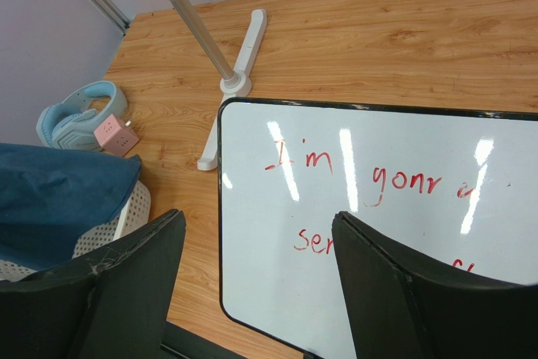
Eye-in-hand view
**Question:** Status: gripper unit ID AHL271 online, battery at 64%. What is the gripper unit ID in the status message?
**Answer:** The gripper unit ID is AHL271.

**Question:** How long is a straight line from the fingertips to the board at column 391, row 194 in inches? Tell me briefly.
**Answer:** Something like 7.6 in.

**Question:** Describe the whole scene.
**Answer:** A whiteboard with a dark edge and red handwriting lies on a wooden surface, with bright reflections across it. To the left are a pale basket with a dark blue cloth over it, a light blue band-shaped item and a small pink block, and a pole on a white base stands above the board. Two black gripper fingers reach in from the bottom.

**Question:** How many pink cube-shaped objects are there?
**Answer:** Just one.

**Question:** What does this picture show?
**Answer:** It shows a robot gripper's black fingers over a whiteboard with red writing on it, on a wooden surface beside a cloth-covered basket.

